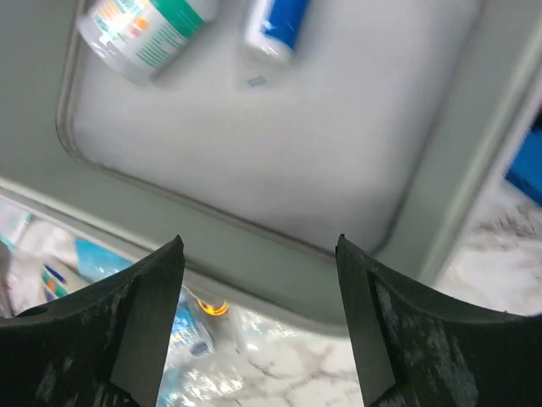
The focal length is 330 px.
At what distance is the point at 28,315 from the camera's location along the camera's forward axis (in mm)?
73

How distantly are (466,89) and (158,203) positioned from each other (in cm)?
18.7

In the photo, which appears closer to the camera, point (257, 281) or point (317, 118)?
point (257, 281)

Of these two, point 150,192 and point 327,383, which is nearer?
point 150,192

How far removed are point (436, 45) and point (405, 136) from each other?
5.4cm

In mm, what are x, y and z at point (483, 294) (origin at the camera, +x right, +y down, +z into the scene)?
(139, 59, 217)

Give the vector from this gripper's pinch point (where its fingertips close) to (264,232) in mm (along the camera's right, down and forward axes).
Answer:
(0, -1, 72)

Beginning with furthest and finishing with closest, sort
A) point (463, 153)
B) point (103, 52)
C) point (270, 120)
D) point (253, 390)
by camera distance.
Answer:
point (253, 390)
point (270, 120)
point (103, 52)
point (463, 153)

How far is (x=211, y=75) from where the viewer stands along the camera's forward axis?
0.214 m

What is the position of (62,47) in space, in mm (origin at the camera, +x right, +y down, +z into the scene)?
(-136, -102, 212)

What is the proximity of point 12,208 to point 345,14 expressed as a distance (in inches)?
11.31

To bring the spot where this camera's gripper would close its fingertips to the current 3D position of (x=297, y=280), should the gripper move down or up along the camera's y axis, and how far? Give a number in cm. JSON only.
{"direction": "down", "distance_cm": 1.9}

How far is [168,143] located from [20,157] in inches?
3.32

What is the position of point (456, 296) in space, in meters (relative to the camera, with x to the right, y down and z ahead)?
(0.123, 0.061, 0.220)

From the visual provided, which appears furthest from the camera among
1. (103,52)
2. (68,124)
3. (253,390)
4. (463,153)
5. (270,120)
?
(253,390)

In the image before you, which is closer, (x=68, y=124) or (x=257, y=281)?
(x=257, y=281)

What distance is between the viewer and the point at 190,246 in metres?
0.167

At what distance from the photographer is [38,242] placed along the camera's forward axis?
0.273 metres

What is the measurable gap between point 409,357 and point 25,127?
0.778 feet

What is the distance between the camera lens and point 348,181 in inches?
8.46

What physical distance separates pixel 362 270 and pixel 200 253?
8.5 cm

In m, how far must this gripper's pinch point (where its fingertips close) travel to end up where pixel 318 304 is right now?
0.037

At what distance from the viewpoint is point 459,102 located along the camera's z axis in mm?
175

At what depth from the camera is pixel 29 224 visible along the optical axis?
0.883 ft

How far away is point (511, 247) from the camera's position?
0.208m

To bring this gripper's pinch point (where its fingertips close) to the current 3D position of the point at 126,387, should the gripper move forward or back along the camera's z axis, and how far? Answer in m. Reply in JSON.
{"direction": "back", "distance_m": 0.058}

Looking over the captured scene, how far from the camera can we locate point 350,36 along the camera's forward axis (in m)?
0.199
